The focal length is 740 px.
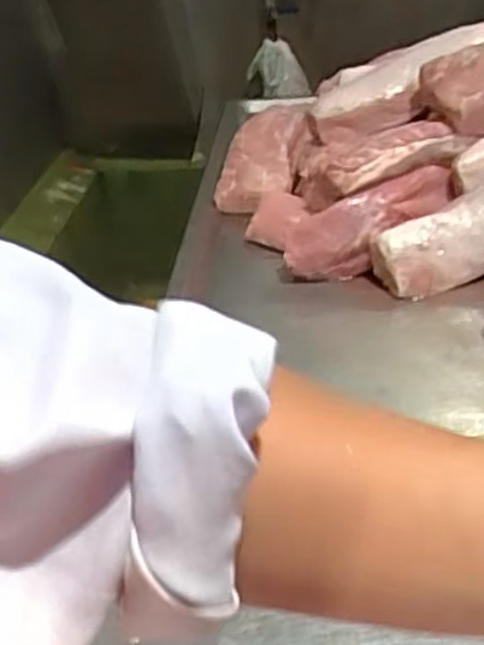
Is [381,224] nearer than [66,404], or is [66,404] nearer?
[66,404]

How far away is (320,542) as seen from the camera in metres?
0.234

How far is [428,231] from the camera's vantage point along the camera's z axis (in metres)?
1.054

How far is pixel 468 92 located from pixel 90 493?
1.036m

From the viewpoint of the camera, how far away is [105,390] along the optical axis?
0.231 meters

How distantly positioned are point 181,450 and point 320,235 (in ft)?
2.829

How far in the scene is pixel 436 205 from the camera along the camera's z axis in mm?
1123

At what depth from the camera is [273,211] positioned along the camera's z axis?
4.036ft

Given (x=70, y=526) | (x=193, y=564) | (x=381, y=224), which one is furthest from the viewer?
(x=381, y=224)

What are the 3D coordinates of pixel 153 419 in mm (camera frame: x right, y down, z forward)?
(-26, 29, 221)

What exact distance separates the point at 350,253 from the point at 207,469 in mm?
882

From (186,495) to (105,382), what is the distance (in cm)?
4.5

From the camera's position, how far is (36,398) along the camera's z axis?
0.767 ft

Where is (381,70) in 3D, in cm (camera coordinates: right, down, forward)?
(23.3, -40.8, 131.1)

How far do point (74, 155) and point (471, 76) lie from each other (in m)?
1.675

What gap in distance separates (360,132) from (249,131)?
0.349m

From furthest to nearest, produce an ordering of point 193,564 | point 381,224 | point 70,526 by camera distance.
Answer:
point 381,224, point 70,526, point 193,564

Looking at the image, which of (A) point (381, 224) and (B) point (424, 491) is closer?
(B) point (424, 491)

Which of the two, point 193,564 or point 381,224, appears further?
point 381,224

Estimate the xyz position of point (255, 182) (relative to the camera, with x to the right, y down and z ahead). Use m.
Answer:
(0.026, -0.231, 1.327)

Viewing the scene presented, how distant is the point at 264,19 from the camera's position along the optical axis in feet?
8.080

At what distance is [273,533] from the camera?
23.6cm

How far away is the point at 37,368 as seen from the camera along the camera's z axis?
0.792 ft
